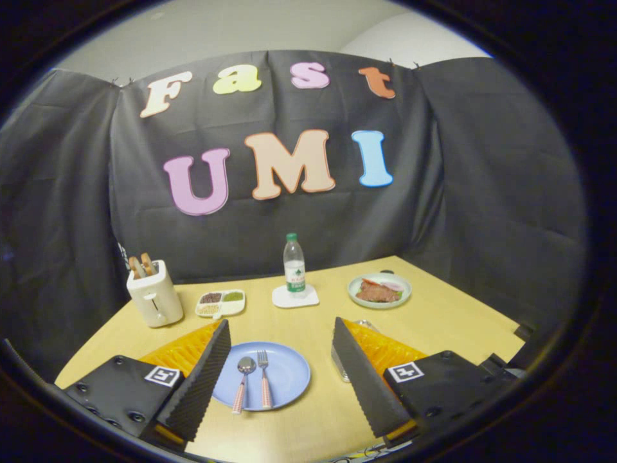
Would the surface at (400,347) be more than 0.2 m from the camera in this shot? True or false? Answer: False.
Where in the image do you see a toaster, and how far from the camera (in meters)? (Use "can't see it" if it's out of view.) Answer: (155,292), 0.423 m
Can you see the blue plate? True or false? Answer: True.
How much distance separates the camera from the spoon at (243,381)? (Use "can't see it" if it's out of view.) Answer: Looks like 0.274 m.
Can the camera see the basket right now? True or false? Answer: False.
Do you have the wooden table in sight? True or false? Answer: True.
